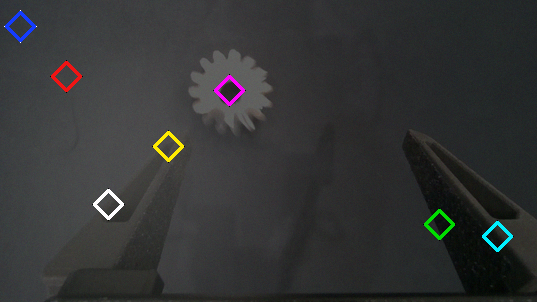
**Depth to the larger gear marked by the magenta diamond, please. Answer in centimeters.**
17.6 centimeters

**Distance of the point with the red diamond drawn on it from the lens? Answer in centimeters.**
17.5 centimeters

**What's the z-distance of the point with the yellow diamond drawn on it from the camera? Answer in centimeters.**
11.2 centimeters

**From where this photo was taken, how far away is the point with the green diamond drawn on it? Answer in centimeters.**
9.8 centimeters

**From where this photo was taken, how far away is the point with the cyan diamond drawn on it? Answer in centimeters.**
7.1 centimeters

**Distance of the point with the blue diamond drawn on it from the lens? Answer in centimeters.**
16.6 centimeters

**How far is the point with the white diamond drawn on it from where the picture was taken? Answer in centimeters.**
8.2 centimeters

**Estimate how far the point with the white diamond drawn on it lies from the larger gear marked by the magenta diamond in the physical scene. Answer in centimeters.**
11.2 centimeters

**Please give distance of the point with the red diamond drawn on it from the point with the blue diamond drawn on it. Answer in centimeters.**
3.5 centimeters

